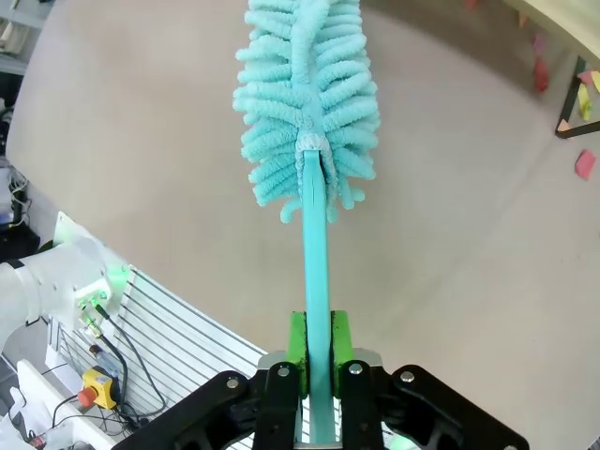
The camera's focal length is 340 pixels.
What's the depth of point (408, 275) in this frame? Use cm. approximately 35.1 centimetres
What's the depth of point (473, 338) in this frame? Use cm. approximately 34.5 centimetres
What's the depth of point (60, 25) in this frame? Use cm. approximately 40.0 centimetres
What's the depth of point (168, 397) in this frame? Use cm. approximately 63.8 centimetres
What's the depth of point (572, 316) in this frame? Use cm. approximately 31.1 centimetres
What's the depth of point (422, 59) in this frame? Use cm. approximately 30.9 centimetres
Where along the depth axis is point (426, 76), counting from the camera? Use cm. approximately 31.1 centimetres
